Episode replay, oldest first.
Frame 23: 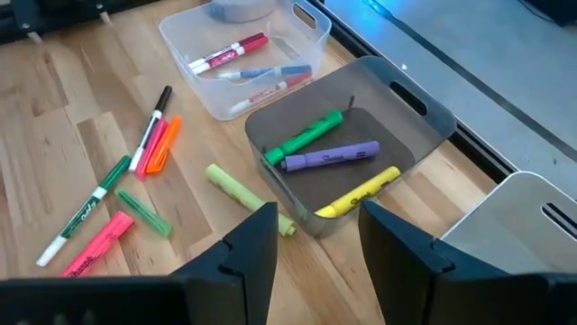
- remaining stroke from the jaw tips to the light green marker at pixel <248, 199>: 19.2 centimetres.
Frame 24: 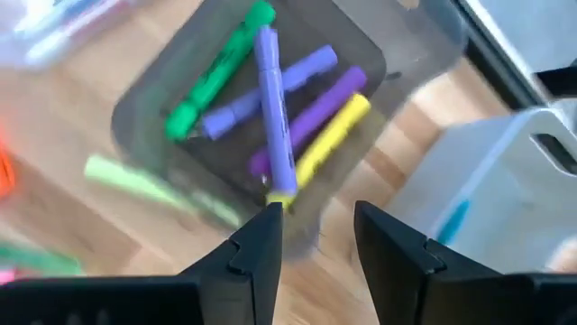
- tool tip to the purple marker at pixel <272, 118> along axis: 10.8 centimetres.
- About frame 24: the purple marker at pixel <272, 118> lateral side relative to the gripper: Left.
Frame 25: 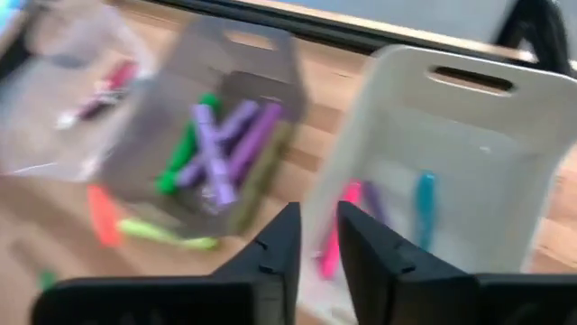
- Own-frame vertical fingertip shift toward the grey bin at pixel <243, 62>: Up.
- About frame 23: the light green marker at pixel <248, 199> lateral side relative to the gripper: Left.
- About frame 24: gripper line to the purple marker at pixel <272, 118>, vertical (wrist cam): Up: 1.2 centimetres.
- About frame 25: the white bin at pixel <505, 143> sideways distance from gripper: Right: 16.5 centimetres.
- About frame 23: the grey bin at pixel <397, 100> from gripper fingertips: 30.1 centimetres.
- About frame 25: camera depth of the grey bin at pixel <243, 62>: 33.7 centimetres.
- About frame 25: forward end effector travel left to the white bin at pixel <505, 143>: 13.7 centimetres.
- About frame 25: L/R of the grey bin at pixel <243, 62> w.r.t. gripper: Left.
